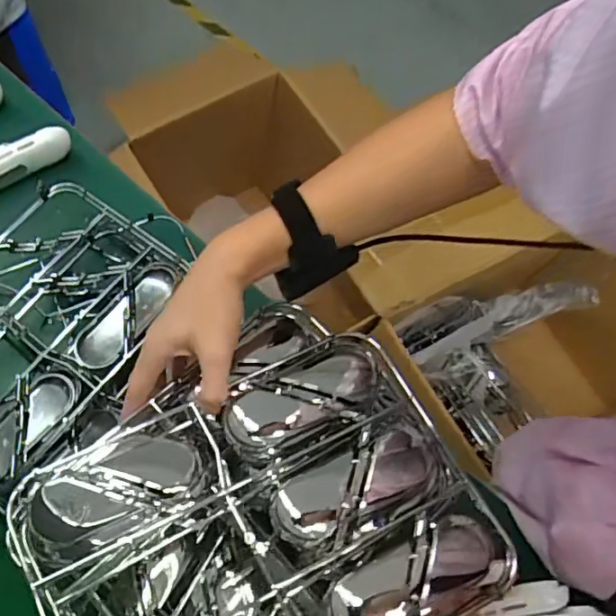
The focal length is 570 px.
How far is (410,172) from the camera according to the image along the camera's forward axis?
44.5cm

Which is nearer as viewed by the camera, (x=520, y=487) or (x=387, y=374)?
(x=387, y=374)

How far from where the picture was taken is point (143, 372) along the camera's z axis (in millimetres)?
439

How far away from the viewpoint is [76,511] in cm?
42.4

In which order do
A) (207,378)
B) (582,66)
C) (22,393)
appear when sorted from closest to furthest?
(582,66)
(207,378)
(22,393)

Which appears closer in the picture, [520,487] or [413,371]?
[520,487]

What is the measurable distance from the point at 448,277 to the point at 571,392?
1112mm

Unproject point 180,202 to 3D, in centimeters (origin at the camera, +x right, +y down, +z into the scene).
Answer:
(-36.4, -28.1, 158.4)

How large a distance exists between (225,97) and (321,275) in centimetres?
102.3

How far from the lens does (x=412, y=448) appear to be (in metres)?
0.479

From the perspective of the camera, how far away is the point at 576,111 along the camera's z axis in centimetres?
31.2

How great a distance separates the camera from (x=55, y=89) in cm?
155.3

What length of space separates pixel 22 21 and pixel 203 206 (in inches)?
25.13

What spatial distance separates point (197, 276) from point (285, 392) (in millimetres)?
113

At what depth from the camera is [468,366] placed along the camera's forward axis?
1.161 meters

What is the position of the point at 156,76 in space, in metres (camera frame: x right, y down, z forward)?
(-0.340, -0.490, 1.270)

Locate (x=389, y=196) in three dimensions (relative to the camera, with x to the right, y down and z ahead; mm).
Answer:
(54, -77, 451)

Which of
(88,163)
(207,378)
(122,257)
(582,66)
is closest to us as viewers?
(582,66)

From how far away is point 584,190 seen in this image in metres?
0.317

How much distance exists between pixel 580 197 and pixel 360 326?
83.8cm

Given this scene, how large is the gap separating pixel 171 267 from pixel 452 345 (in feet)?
2.481

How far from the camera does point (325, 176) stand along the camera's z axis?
44.4cm

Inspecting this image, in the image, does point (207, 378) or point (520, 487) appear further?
point (520, 487)
